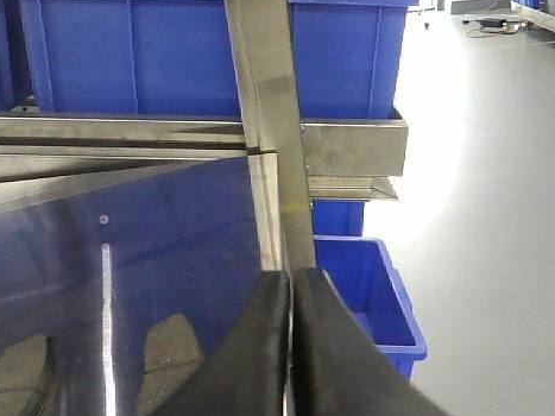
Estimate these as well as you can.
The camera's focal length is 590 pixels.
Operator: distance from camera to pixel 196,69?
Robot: It's roughly 28.1 in from the lens.
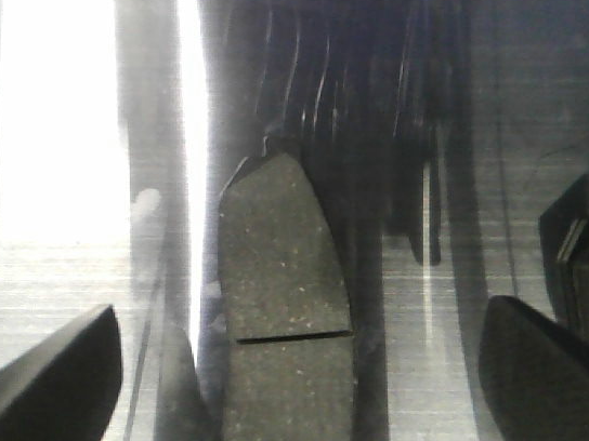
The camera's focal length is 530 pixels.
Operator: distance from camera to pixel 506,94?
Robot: It's roughly 6.2 in from the lens.
